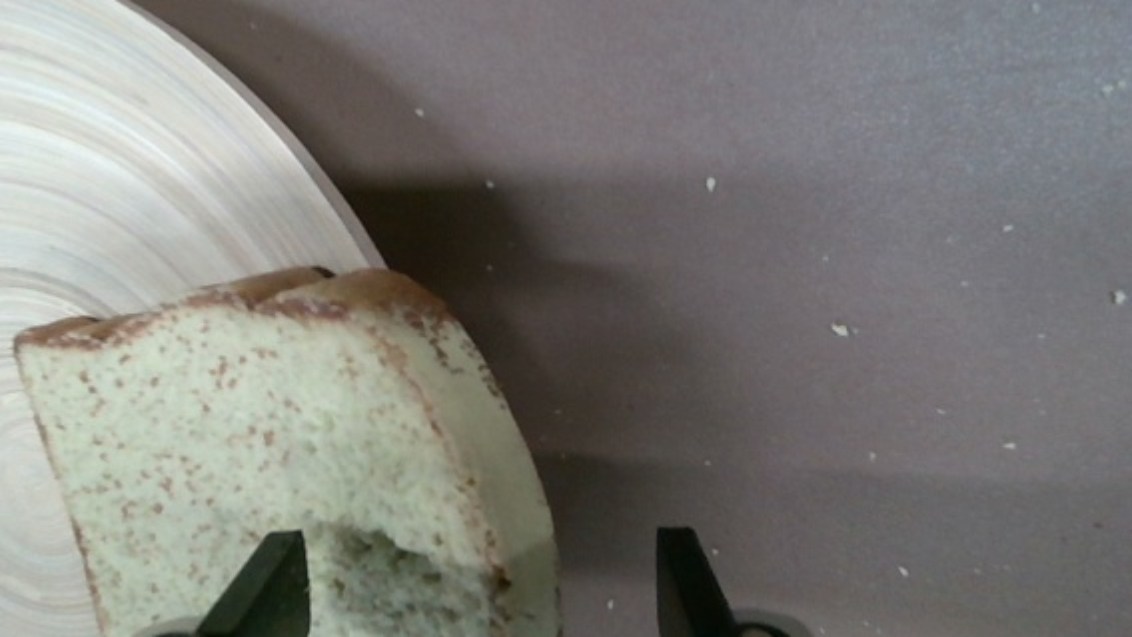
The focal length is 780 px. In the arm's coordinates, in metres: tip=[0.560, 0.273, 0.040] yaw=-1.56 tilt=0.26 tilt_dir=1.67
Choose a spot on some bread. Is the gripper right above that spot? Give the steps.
Bread: at (312, 402)
Going straight down, the gripper lands at: (480, 557)
Error right in the image: about -0.027 m
Error up in the image: about 0.038 m
Image right, in the arm's axes = (cos(yaw), sin(yaw)) = (cos(-1.56), sin(-1.56)) = (0.011, -1.000)
Image up, in the arm's axes = (-sin(yaw), cos(yaw)) = (1.000, 0.011)
Move = error right * image right + error up * image up = -0.027 * (0.011, -1.000) + 0.038 * (1.000, 0.011) = (0.038, 0.027) m
Goal = tip + move = (0.560, 0.273) + (0.038, 0.027) = (0.598, 0.300) m
Length of the move = sqrt(0.038^2 + 0.027^2) = 0.047 m
Lined up (within 0.02 m)? 0.047 >= 0.02, so no
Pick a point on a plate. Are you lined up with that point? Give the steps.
Plate: at (84, 164)
Going straight down, the gripper lands at: (480, 557)
Error right in the image: about -0.115 m
Error up in the image: about 0.084 m
Image right, in the arm's axes = (cos(yaw), sin(yaw)) = (cos(-1.56), sin(-1.56)) = (0.011, -1.000)
Image up, in the arm's axes = (-sin(yaw), cos(yaw)) = (1.000, 0.011)
Move = error right * image right + error up * image up = -0.115 * (0.011, -1.000) + 0.084 * (1.000, 0.011) = (0.083, 0.116) m
Goal = tip + move = (0.560, 0.273) + (0.083, 0.116) = (0.643, 0.389) m
Length of the move = sqrt(0.083^2 + 0.116^2) = 0.143 m
Lined up (within 0.02 m)? 0.143 >= 0.02, so no
